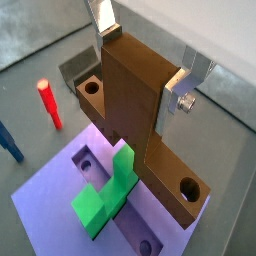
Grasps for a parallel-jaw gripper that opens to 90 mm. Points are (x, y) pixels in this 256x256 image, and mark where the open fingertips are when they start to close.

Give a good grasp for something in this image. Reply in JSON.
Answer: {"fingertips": [[37, 105], [58, 94]]}

